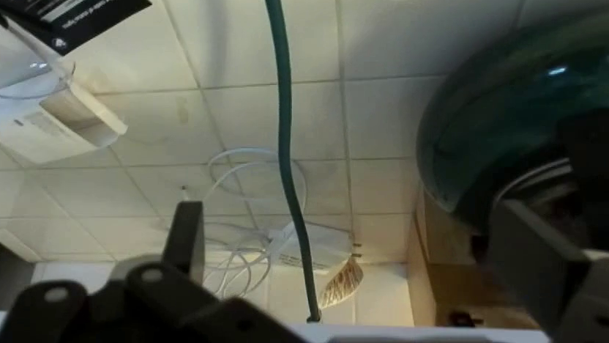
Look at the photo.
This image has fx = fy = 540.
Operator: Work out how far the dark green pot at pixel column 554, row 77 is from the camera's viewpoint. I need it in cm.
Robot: 31.0 cm.
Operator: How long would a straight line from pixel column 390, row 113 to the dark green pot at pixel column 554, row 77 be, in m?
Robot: They're about 0.139 m apart.
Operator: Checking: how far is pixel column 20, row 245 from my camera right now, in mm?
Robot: It's roughly 689 mm from the lens.
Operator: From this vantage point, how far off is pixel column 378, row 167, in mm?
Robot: Roughly 500 mm from the viewpoint.
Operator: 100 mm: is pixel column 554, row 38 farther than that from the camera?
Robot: Yes.
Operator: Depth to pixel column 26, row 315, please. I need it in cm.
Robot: Its depth is about 9.8 cm.
